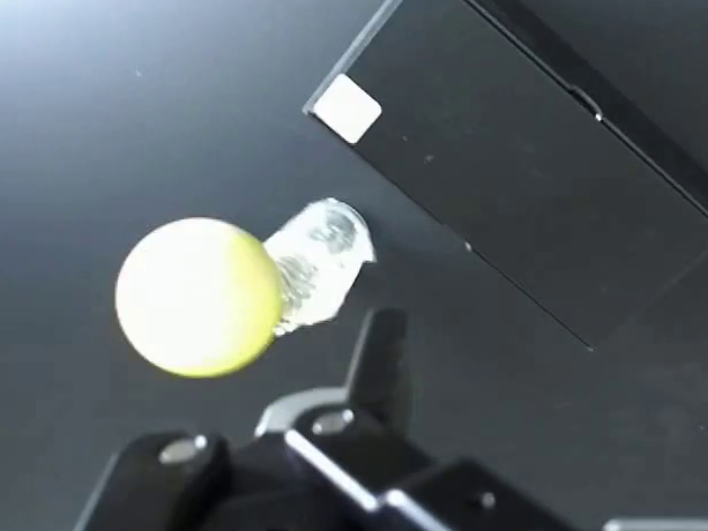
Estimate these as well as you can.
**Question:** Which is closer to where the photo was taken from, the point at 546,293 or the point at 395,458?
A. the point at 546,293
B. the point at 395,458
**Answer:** B

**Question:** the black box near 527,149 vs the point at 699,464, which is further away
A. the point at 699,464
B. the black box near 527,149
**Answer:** A

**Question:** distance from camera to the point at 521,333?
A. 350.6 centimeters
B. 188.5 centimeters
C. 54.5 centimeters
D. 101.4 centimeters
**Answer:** C

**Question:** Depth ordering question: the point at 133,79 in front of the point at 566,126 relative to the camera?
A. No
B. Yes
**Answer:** A

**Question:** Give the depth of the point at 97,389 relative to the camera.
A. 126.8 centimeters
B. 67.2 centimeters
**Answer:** B

